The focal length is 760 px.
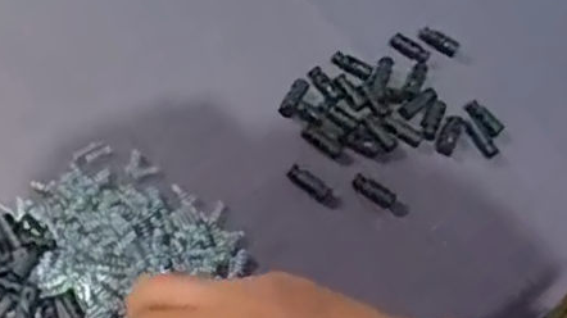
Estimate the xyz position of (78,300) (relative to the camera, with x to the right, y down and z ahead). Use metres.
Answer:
(-0.099, 0.069, 0.368)

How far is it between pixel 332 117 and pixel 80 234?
15.6cm

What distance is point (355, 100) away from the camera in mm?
446

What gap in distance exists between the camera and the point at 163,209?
1.303ft

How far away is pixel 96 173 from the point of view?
1.339 ft

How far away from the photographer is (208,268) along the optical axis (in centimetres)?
38.3

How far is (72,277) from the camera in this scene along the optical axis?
373 millimetres

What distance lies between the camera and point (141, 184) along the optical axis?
0.40 m

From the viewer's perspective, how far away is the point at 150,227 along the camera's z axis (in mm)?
391

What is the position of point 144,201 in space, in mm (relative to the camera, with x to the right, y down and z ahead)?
(-72, 23, 398)

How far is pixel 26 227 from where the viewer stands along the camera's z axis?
385 mm

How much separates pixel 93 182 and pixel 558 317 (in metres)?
0.62

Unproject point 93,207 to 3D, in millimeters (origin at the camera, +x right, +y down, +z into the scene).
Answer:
(-98, 25, 393)

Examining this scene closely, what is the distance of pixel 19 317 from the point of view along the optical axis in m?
0.36
